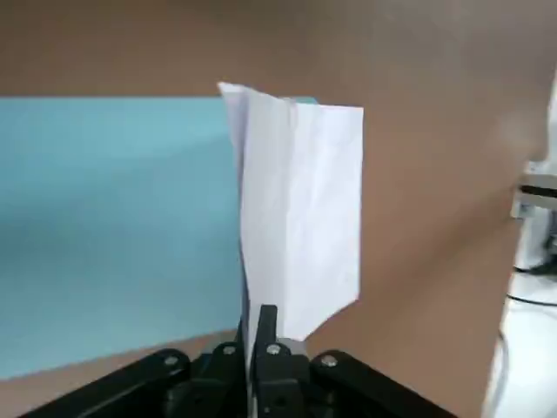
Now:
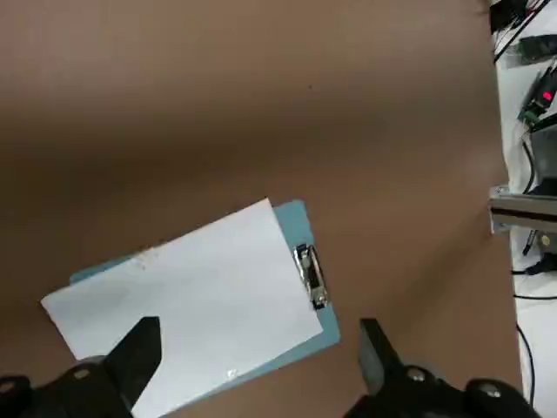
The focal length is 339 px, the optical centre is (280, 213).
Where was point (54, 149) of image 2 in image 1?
out of view
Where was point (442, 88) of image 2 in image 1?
[515, 17]
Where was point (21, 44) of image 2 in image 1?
out of view
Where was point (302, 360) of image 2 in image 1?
hidden
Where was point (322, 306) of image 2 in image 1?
hidden
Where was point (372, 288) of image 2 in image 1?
[373, 248]
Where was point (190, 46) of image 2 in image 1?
out of view
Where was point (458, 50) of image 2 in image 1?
out of view
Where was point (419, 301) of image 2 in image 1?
[419, 278]
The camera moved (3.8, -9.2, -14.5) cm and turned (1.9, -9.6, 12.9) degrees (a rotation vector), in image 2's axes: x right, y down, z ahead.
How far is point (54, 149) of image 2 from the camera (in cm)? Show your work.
In image 1: out of view, so can't triangulate
Depth ≈ 38.9 cm
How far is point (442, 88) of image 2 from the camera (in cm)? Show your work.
In image 1: (515, 17)
Lens distortion: small
Without the rotation = (515, 17) rotated by (-1.9, 9.6, -12.9) degrees = (546, -52)
Shift in y = -52 - 88 = -140 px
Pixels from centre = -52 - 213 = -265 px
Depth = (focal length · move down - pixels from centre · move ahead) / shift = (339 · (-9.2) - (-265) · (-14.5)) / (-140) = (-3118.8 - 3842.5) / (-140) = -6961.3 / (-140) = 49.7 cm
